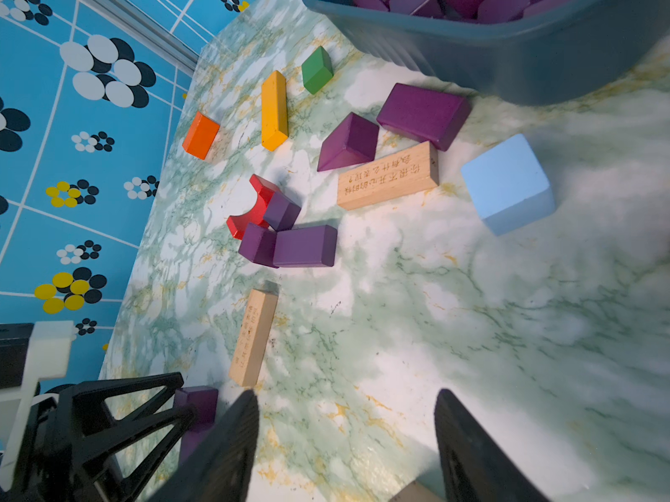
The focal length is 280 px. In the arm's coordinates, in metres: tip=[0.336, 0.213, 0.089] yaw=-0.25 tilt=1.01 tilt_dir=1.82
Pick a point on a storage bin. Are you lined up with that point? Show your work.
Storage bin: pixel (508, 56)
Where the gripper would land if it went straight down: (428, 390)
Error right in the picture ≈ 0.070 m
Error up in the picture ≈ 0.125 m
Picture right, in the arm's axes = (cos(yaw), sin(yaw)) = (cos(-0.25), sin(-0.25)) = (0.969, -0.247)
Picture up, in the arm's axes = (-sin(yaw), cos(yaw)) = (0.247, 0.969)
Move = error right · picture right + error up · picture up = 0.070 · (0.969, -0.247) + 0.125 · (0.247, 0.969) = (0.099, 0.104) m
New position = tip + move = (0.336, 0.213) + (0.099, 0.104) = (0.435, 0.317) m
Length of the move = √(0.099² + 0.104²) = 0.144 m
Lined up (within 0.02 m)? 0.144 ≥ 0.02, so no
